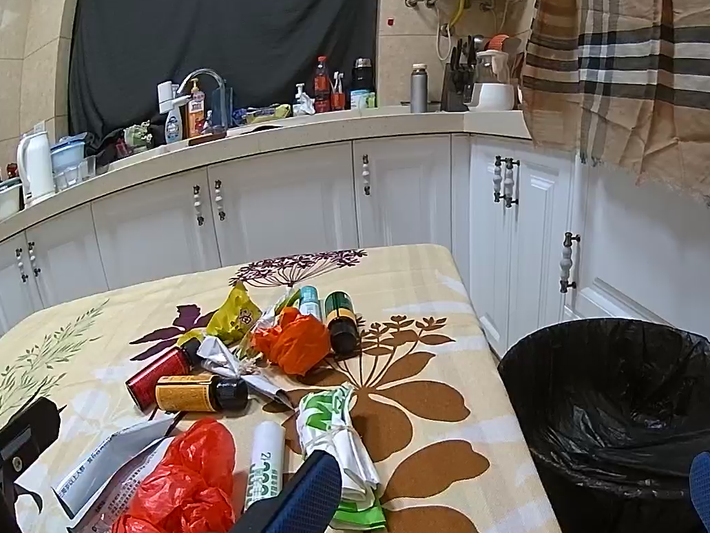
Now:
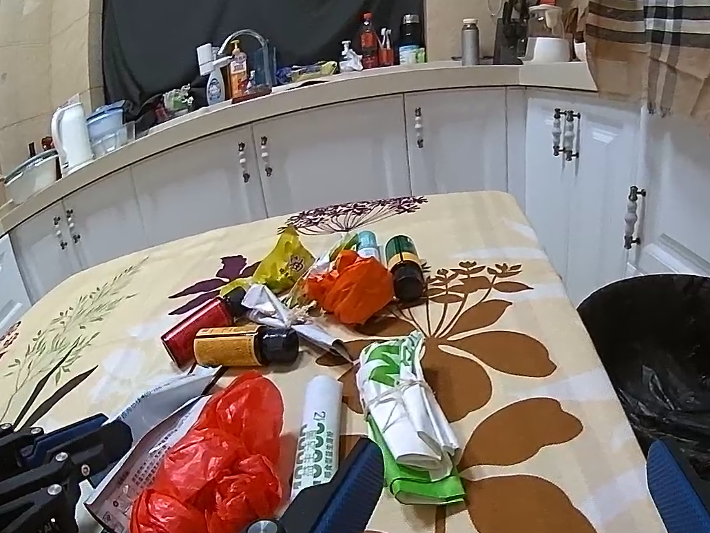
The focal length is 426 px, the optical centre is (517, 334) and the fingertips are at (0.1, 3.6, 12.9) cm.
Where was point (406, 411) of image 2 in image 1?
[336, 452]
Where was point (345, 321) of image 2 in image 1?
[288, 372]
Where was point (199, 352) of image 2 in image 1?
[161, 398]
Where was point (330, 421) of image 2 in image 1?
[274, 461]
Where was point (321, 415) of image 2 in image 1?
[267, 455]
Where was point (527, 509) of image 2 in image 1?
out of view
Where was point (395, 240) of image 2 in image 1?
[333, 296]
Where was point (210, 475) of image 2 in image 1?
[177, 502]
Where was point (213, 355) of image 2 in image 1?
[173, 401]
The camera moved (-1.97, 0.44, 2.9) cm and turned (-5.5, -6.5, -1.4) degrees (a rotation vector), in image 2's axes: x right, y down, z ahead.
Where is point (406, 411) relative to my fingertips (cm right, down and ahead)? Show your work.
Match in image 1: (336, 452)
Lens distortion: too large to triangulate
Depth ≈ 15.7 cm
Right of the camera = (x - centre x) · depth / focal length = (406 - 517) · 15.7 / 426 = -4.1 cm
Down from the camera = (y - centre y) · depth / focal length = (411 - 334) · 15.7 / 426 = 2.8 cm
From the fingertips = (right, down, depth) - fingertips = (-4.1, 2.8, 15.7) - (0.1, 3.6, 12.9) = (-4.2, -0.8, 2.8) cm
If I closed now, would that point be between the fingertips? no
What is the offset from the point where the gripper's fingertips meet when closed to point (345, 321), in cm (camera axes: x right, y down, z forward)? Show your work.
Match in image 1: (288, 372)
Lens distortion: too large to triangulate
Depth ≈ 23.9 cm
Right of the camera ≈ -10.2 cm
Down from the camera ≈ -0.8 cm
From the fingertips = (right, down, depth) - fingertips = (-10.2, -0.8, 23.9) - (0.1, 3.6, 12.9) = (-10.3, -4.4, 11.0) cm
If I closed now, would that point be between the fingertips? no
